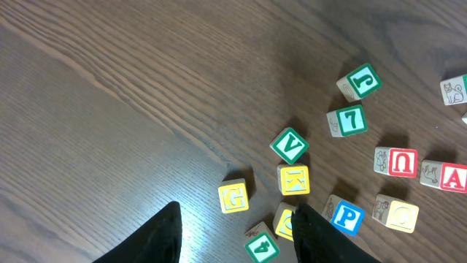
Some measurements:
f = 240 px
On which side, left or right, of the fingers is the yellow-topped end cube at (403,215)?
Going by the photo, right.
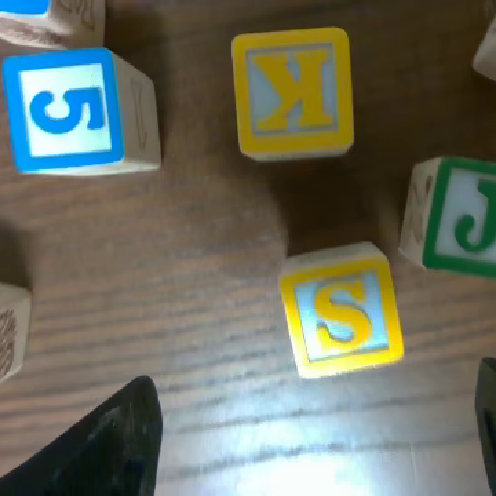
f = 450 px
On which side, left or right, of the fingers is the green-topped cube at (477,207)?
Going by the photo, right.
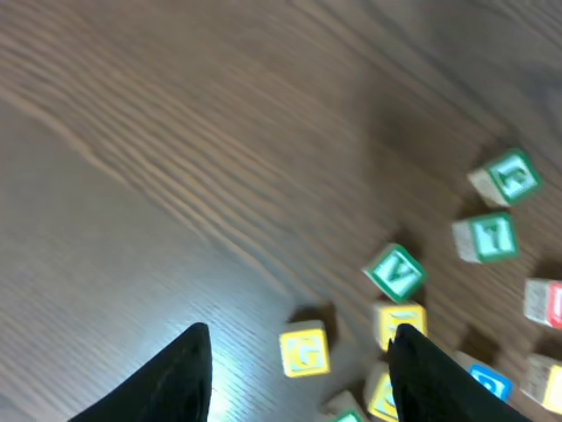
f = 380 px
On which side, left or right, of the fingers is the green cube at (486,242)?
Going by the photo, right.
